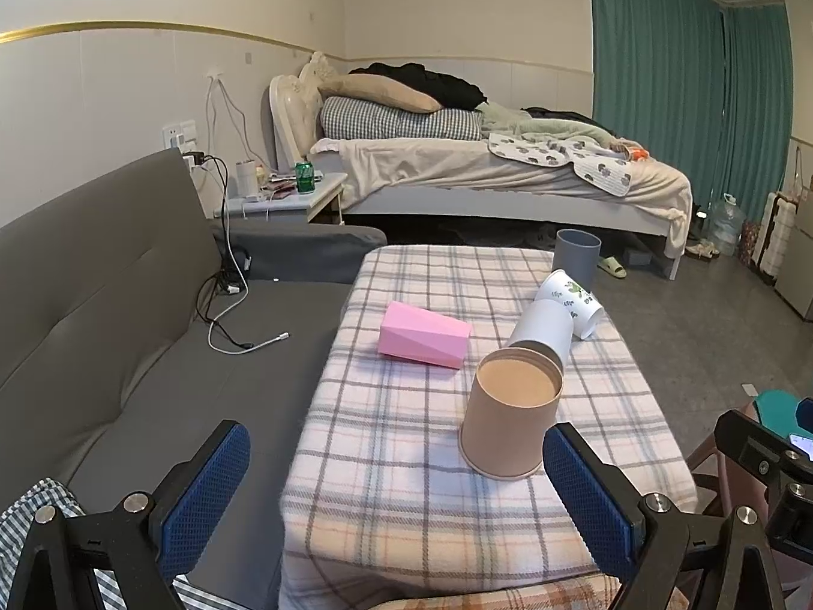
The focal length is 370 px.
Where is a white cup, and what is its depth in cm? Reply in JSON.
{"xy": [541, 331], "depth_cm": 36.3}
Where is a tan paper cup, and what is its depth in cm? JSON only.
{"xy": [508, 412], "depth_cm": 26.0}
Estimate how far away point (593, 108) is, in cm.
243.3
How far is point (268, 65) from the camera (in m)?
1.380
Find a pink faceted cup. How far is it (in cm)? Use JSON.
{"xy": [424, 334], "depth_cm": 40.0}
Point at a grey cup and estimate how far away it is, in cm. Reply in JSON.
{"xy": [577, 259], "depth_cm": 47.9}
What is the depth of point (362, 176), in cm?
161.2
